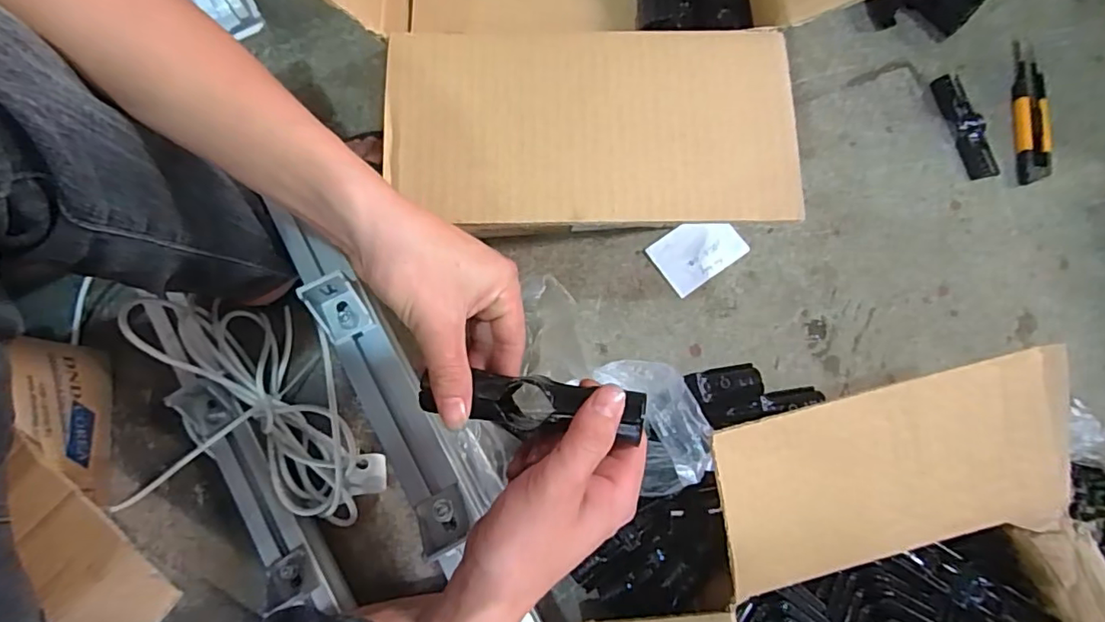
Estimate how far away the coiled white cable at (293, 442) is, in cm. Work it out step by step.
Edge pixels: (140, 490), (385, 488)
Physical size across the line of sight ≈ 23.7 cm
Size in pixels = √((385 - 140)² + (490 - 488)²) = 245 px
Focal length ≈ 560 px
Distance = focal length · physical size / size in pixels = 560 · 23.7 / 245 = 54.2 cm
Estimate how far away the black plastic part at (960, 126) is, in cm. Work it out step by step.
Edge pixels: (944, 75), (989, 177)
Physical size across the line of sight ≈ 13.0 cm
Size in pixels = √((989 - 944)² + (177 - 75)²) = 111 px
Distance = focal length · physical size / size in pixels = 560 · 13.0 / 111 = 65.6 cm
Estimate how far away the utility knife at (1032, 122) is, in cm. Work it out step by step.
Edge pixels: (1017, 41), (1029, 184)
Physical size across the line of sight ≈ 16.7 cm
Size in pixels = √((1029 - 1017)² + (184 - 41)²) = 144 px
Distance = focal length · physical size / size in pixels = 560 · 16.7 / 144 = 64.9 cm
